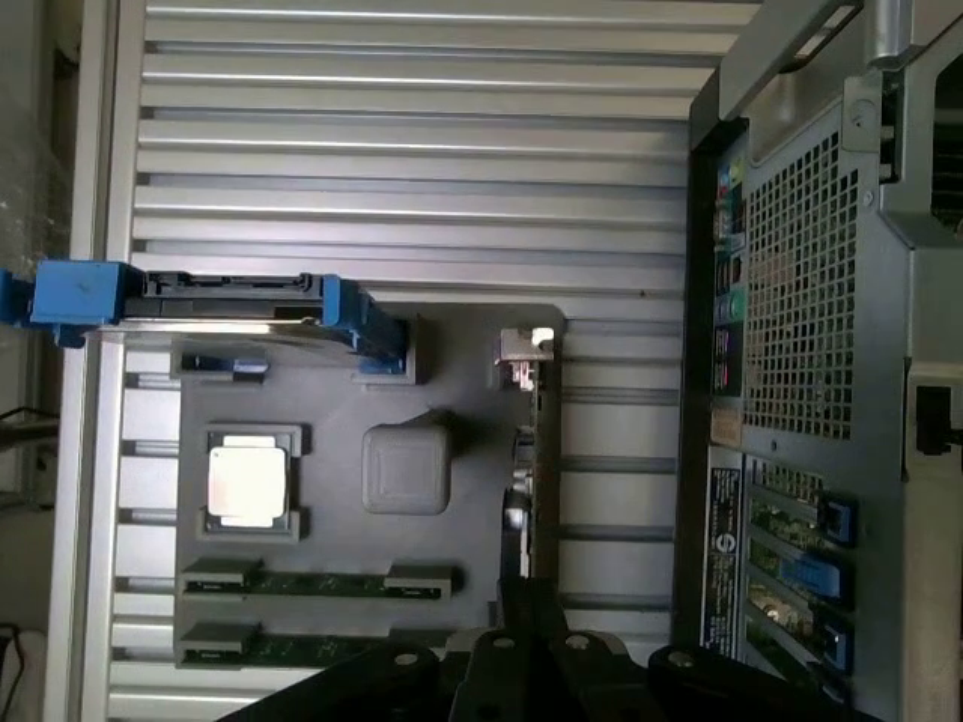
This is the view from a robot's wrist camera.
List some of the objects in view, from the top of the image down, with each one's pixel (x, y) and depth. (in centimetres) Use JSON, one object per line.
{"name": "gray parts tray", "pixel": [355, 572], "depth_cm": 33.2}
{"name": "green RAM module", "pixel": [203, 576], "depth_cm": 30.8}
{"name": "green RAM module", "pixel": [261, 649], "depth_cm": 31.8}

